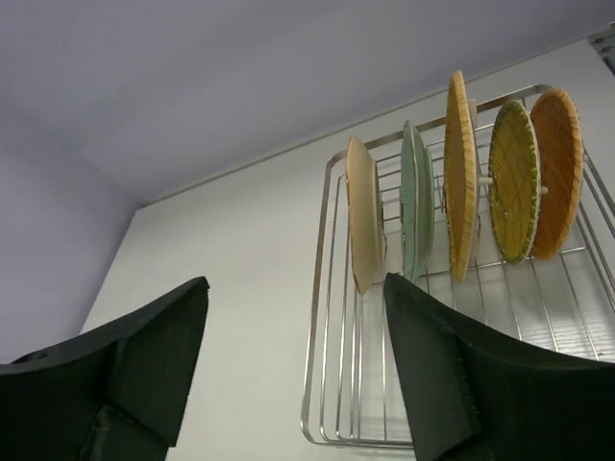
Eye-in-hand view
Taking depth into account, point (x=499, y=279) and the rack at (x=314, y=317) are 24.7 cm apart.
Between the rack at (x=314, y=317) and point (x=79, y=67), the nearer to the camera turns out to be the rack at (x=314, y=317).
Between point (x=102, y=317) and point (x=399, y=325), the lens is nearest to point (x=399, y=325).
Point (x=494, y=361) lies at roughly 6.7 cm from the camera.
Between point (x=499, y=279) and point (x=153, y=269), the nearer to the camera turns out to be point (x=499, y=279).
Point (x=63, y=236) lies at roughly 89.1 cm from the camera.
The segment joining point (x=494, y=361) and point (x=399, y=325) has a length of 6.2 cm.
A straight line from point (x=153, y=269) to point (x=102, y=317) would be 15.1 cm long.
